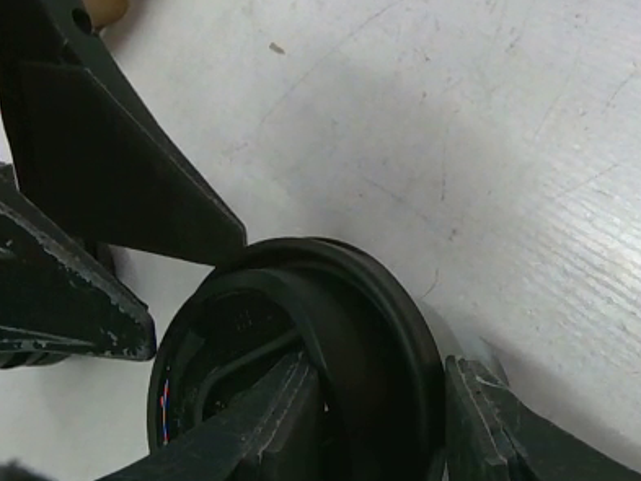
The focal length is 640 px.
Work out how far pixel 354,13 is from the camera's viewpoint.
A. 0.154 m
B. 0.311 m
B
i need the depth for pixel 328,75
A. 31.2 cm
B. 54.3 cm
A
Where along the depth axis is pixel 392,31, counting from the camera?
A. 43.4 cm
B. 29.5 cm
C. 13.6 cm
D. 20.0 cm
B
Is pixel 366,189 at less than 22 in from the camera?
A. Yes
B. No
A
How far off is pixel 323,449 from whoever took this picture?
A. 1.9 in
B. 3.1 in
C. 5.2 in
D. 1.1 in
C
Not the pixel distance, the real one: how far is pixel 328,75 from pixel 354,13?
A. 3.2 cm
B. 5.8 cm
A
